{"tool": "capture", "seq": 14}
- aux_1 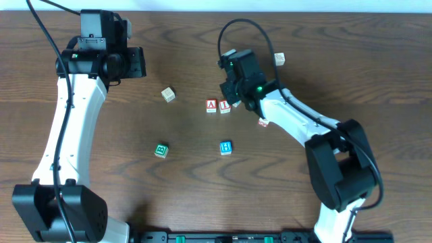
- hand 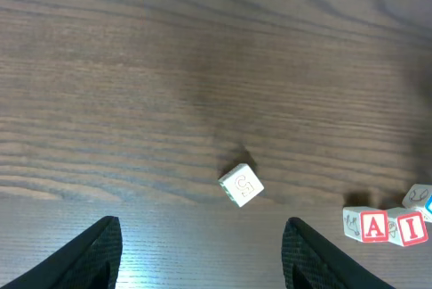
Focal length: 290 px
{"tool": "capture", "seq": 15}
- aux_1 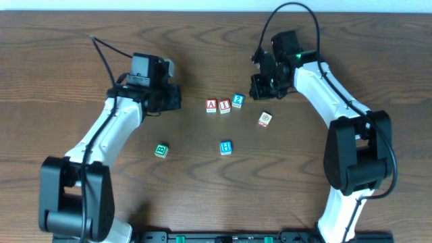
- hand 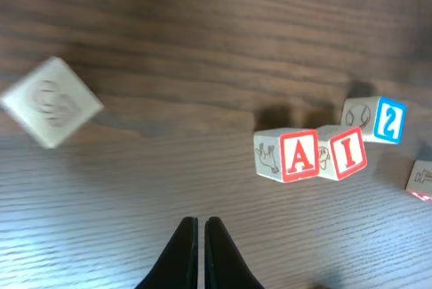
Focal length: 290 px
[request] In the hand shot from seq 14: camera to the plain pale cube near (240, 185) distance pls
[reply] The camera depth at the plain pale cube near (240, 185) is 11.0 inches.
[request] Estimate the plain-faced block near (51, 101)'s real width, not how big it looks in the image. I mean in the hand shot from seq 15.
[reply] Side to side, the width of the plain-faced block near (51, 101) is about 1.2 inches.
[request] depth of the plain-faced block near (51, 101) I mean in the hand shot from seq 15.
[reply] In camera coordinates, the plain-faced block near (51, 101) has a depth of 5.0 inches.
